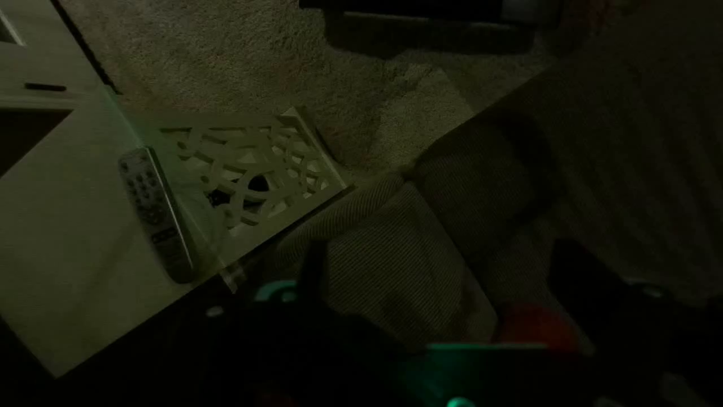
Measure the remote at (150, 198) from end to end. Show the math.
True size: about 16.4 cm
Edges: (131, 150), (185, 282)
Size in pixels = sqrt((185 - 131)^2 + (282 - 150)^2) = 143 px
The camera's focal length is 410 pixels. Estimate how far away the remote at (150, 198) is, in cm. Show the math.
Distance from the camera = focal length * true size / size in pixels = 410 * 16.4 / 143 = 47.0 cm
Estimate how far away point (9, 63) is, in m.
1.010
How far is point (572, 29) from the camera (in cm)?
102.0
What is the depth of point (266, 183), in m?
0.749
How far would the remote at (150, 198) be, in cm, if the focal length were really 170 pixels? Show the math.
Distance from the camera = focal length * true size / size in pixels = 170 * 16.4 / 143 = 19.5 cm
